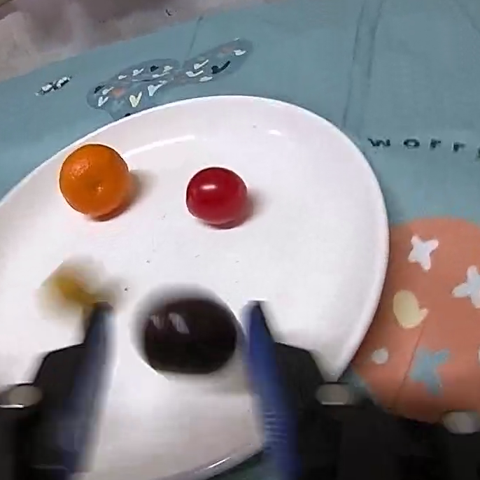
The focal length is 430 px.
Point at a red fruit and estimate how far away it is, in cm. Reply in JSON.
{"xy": [216, 197], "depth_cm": 22.4}
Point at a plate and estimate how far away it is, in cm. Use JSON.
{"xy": [319, 197], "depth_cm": 21.5}
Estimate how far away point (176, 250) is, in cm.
23.9
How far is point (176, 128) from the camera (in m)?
0.30
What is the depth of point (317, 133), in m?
0.23
